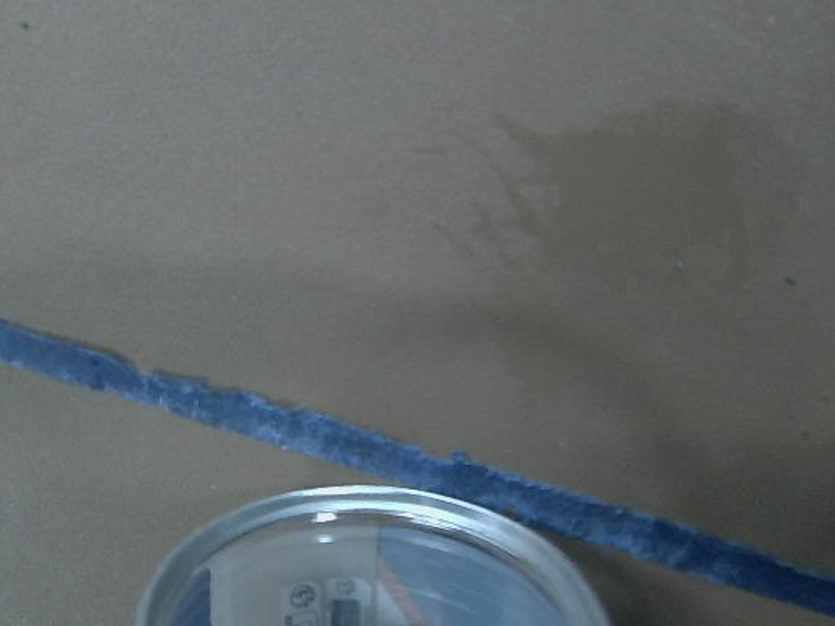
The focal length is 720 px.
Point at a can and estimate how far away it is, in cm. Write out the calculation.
Location: (350, 589)
Opposite edges: (146, 589), (591, 589)
Apparent size = 591 - 146 = 445 px
True size ≈ 9.3 cm
Depth = focal length · true size / apparent size = 720 · 9.3 / 445 = 15.0 cm
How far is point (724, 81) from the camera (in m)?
0.126
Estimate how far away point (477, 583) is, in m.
0.151
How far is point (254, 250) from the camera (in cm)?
14.4
